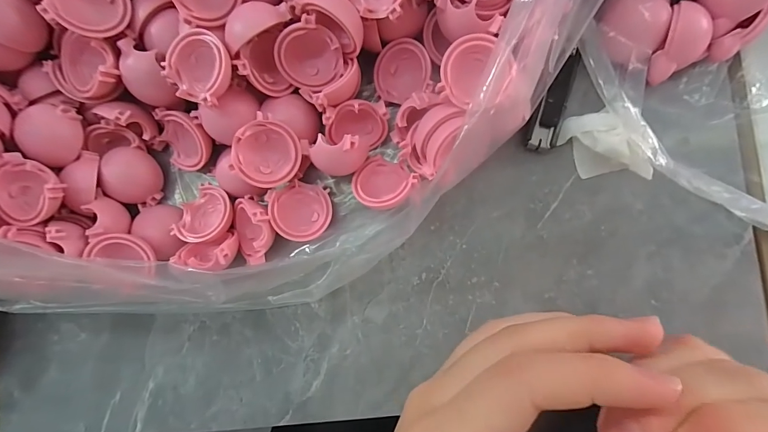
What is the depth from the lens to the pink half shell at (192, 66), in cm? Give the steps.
Edges: (199, 28), (199, 103)
Real span parallel to the image plane: about 3.3 cm
Span in pixels = 103 - 28 = 75 px
Focal length: about 360 px
Distance from the camera = focal length * real span / span in pixels = 360 * 3.3 / 75 = 15.8 cm
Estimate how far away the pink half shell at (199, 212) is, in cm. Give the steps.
Edges: (171, 226), (230, 226)
Real span parallel to the image plane: about 3.0 cm
Span in pixels = 230 - 171 = 59 px
Distance from the camera = focal length * real span / span in pixels = 360 * 3.0 / 59 = 18.3 cm
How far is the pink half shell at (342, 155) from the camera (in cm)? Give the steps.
Edges: (309, 154), (368, 154)
Real span parallel to the image plane: about 2.8 cm
Span in pixels = 368 - 309 = 59 px
Distance from the camera = focal length * real span / span in pixels = 360 * 2.8 / 59 = 17.1 cm
